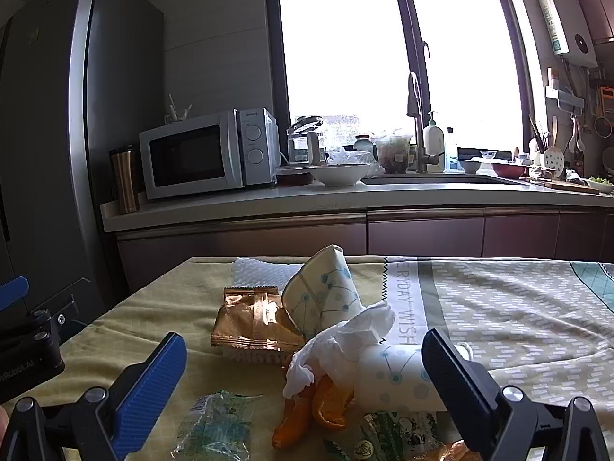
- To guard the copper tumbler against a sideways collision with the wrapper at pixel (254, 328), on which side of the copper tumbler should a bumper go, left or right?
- Right.
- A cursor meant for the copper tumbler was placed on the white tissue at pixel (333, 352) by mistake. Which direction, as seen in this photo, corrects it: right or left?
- Left.
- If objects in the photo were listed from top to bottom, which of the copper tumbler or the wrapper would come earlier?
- The copper tumbler.
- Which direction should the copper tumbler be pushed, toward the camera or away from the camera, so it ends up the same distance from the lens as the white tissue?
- Toward the camera.
